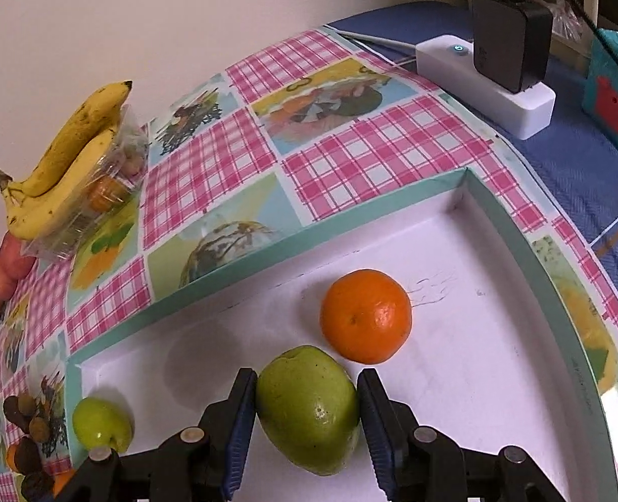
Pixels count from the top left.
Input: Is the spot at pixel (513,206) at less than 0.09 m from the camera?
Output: No.
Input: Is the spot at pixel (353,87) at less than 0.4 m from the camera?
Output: Yes.
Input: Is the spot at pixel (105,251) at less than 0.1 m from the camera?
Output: No.
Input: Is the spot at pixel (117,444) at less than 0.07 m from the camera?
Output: No.
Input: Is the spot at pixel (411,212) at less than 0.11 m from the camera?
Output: No.
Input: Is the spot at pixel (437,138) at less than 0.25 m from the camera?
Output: Yes.
